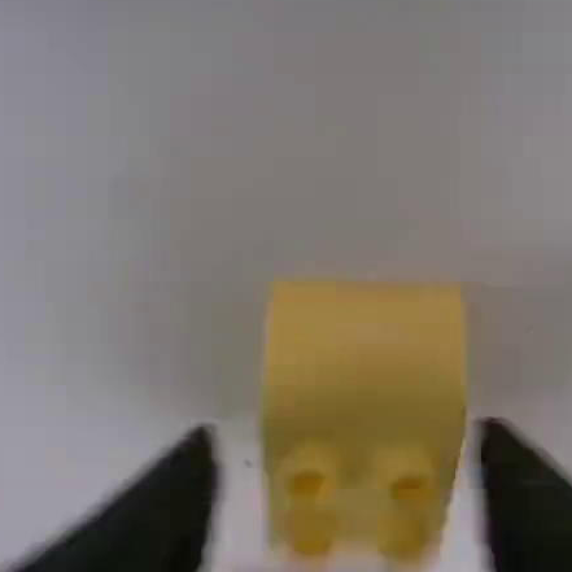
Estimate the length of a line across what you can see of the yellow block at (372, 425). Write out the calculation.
True size ≈ 3.1 cm
Endpoints: (261, 425), (466, 425)
Apparent size = 466 - 261 = 205 px
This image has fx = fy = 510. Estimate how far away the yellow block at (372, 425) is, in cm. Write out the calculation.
Distance from the camera = focal length * true size / apparent size = 510 * 3.1 / 205 = 7.7 cm
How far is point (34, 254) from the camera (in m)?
0.088
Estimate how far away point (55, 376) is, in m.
0.104
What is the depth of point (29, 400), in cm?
10.8
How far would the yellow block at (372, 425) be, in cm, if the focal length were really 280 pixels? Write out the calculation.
Distance from the camera = focal length * true size / apparent size = 280 * 3.1 / 205 = 4.2 cm
